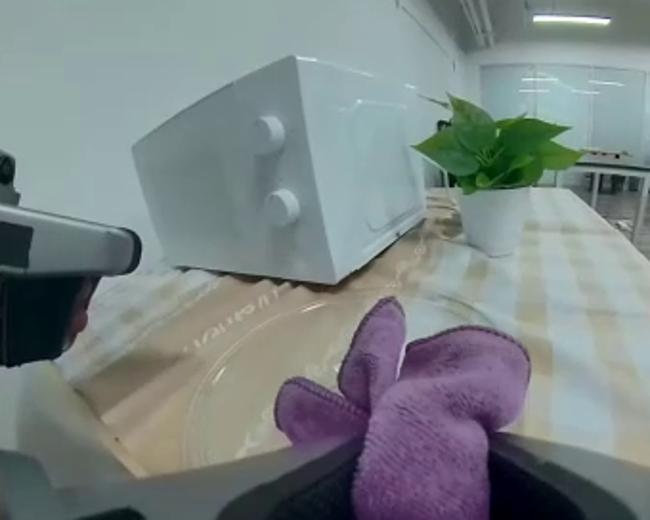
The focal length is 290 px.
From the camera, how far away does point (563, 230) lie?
15.08 inches

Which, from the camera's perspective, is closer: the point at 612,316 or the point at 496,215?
the point at 612,316

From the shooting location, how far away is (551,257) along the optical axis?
0.31 m

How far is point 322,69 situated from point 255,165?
12.6cm

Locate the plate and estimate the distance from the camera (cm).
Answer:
(249, 381), 23.9 cm

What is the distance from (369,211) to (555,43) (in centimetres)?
577.4

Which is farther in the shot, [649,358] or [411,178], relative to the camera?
[411,178]

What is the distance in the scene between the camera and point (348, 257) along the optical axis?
0.35m

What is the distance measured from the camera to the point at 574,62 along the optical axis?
123.01 inches

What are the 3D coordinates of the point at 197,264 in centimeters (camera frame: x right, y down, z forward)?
(-22.9, 0.6, 53.8)

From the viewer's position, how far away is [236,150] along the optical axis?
353 millimetres

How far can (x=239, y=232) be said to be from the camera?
41.3cm

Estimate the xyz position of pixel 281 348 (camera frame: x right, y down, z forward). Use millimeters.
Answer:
(-42, 81, 271)

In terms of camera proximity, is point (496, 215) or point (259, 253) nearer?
point (496, 215)

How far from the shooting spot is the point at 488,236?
341 mm

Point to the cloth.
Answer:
(419, 421)

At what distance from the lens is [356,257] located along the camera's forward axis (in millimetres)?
360

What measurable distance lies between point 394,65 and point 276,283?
2.44 meters

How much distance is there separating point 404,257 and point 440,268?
0.06 meters
